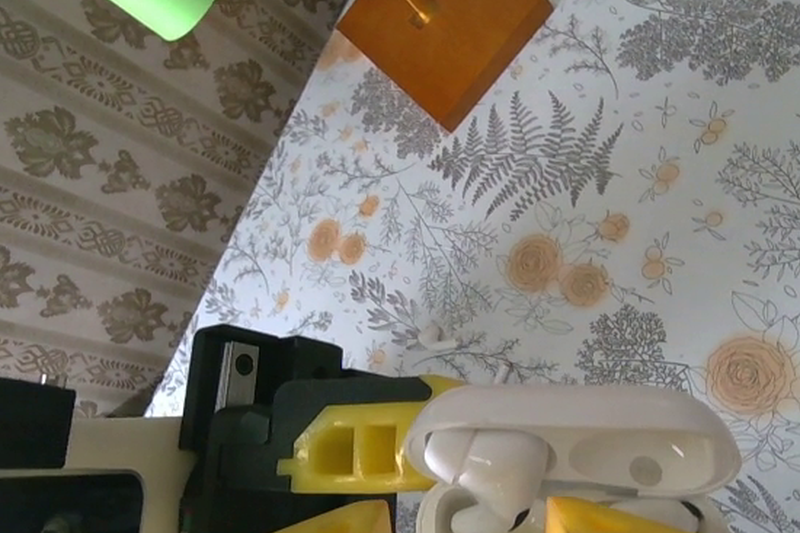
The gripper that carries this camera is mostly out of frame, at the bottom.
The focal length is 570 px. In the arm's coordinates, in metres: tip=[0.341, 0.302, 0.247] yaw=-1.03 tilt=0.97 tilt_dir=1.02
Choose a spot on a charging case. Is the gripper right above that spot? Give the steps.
Charging case: at (642, 449)
Where the gripper would land: (504, 526)
Offset right in the image ≈ 0.022 m
Offset up in the image ≈ 0.012 m
Image right, in the arm's axes = (cos(yaw), sin(yaw)) = (cos(-1.03), sin(-1.03)) = (0.515, -0.857)
Image up, in the arm's axes = (-sin(yaw), cos(yaw)) = (0.857, 0.515)
Move = offset right · image right + offset up · image up = 0.022 · (0.515, -0.857) + 0.012 · (0.857, 0.515) = (0.022, -0.013) m
New position = tip + move = (0.341, 0.302) + (0.022, -0.013) = (0.363, 0.289) m
Length of the move = √(0.022² + (-0.013)²) = 0.026 m
Lined up (within 0.02 m)? 0.026 ≥ 0.02, so no
